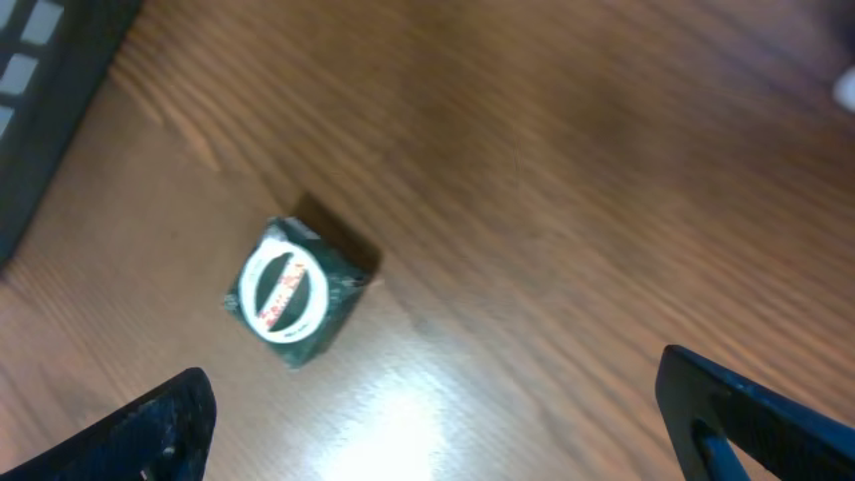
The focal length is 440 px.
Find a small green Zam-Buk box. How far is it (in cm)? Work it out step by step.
Pixel: (298, 286)
Opposite edges: (248, 257), (340, 326)
Span in pixels = sqrt((340 - 248)^2 + (326 - 257)^2) = 115 px
Real span: about 6.5 cm
Depth = focal length * real span / span in pixels = 440 * 6.5 / 115 = 24.9 cm
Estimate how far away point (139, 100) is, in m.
0.30
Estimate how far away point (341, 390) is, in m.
0.26
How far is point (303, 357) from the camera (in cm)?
23.6
